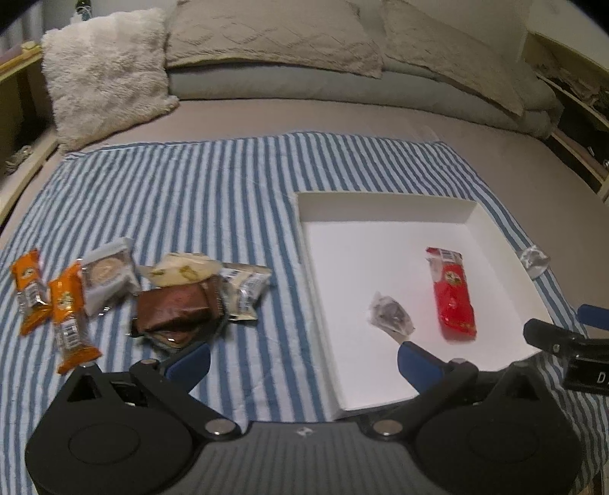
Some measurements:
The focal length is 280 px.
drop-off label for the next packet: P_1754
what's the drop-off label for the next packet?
the next packet's drop-off label is P_1754.
what depth is the grey round-cookie packet @ (x=108, y=274) at
274 millimetres.
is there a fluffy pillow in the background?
yes, there is
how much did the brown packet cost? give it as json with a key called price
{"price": "can't tell from the photo"}
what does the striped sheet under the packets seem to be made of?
it looks like it's made of woven fabric.
quick q: the white shallow box @ (x=380, y=207) under 700 millimetres from the cam?
Yes.
